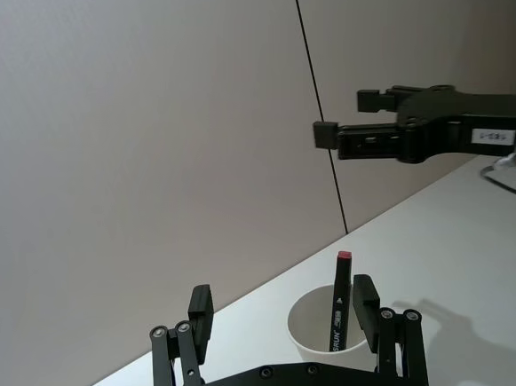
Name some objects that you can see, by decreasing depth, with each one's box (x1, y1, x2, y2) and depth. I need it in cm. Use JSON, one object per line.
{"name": "white cup", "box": [287, 285, 377, 372], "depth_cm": 33.7}
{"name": "black marker", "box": [329, 251, 352, 352], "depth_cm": 32.2}

